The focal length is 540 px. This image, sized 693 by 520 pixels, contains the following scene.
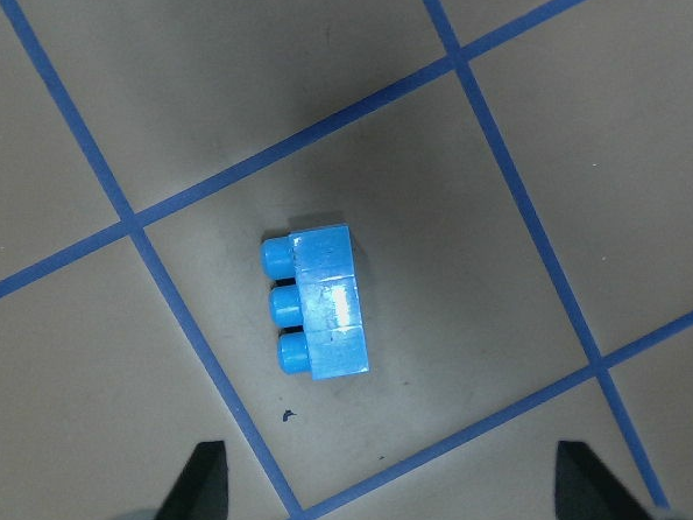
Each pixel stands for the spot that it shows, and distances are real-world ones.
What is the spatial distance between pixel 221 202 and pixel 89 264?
0.315 ft

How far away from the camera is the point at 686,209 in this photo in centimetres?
37.6

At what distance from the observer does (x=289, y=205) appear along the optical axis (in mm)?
360

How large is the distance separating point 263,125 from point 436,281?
0.512 feet

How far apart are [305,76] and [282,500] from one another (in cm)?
29.3

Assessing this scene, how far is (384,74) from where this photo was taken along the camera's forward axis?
0.35 m

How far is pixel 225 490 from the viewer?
5.73 inches

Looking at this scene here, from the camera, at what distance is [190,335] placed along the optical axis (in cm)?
36.7

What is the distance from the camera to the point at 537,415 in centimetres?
38.9

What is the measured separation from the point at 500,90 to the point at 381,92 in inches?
3.14

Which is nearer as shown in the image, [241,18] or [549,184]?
[241,18]

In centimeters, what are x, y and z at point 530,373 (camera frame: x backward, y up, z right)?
(-38.5, -8.1, 13.1)

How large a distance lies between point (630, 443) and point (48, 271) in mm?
427

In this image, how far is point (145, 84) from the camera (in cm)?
34.6

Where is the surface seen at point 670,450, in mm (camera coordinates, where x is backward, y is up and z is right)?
(-398, -142, 241)

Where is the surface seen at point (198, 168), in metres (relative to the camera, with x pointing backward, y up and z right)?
(-0.354, 0.060, -0.097)

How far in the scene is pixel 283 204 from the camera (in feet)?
1.18

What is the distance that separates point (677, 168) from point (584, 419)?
189 mm

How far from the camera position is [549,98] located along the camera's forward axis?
361 mm

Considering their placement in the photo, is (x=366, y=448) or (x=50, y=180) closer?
(x=50, y=180)
